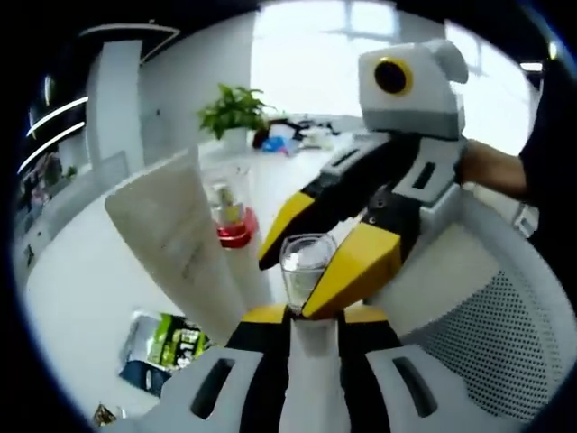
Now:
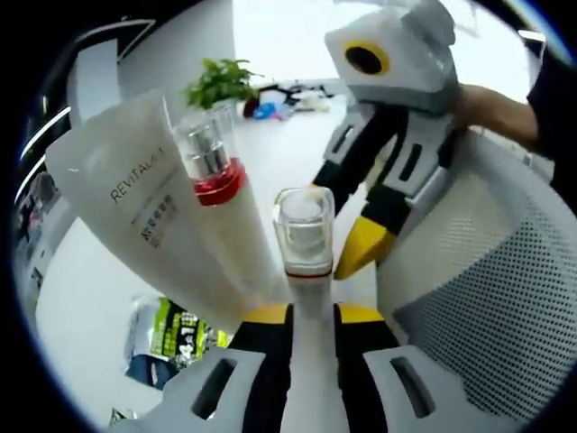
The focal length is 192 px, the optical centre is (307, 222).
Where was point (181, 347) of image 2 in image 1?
[179, 360]
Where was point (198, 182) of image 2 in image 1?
[220, 227]
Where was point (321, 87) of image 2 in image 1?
[328, 124]
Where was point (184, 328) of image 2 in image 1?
[183, 344]
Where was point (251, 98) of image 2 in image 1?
[261, 130]
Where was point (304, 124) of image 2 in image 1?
[309, 160]
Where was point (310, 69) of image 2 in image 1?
[322, 103]
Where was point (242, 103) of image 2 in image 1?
[253, 133]
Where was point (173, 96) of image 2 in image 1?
[187, 113]
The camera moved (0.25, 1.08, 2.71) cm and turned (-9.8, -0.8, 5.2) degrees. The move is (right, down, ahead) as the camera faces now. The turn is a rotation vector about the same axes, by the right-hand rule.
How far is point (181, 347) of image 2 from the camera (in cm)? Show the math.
Match in image 1: (179, 360)
Lens distortion: too large to triangulate
Depth ≈ 12.9 cm
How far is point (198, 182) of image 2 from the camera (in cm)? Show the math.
Match in image 1: (220, 227)
Lens distortion: too large to triangulate
Depth ≈ 9.0 cm
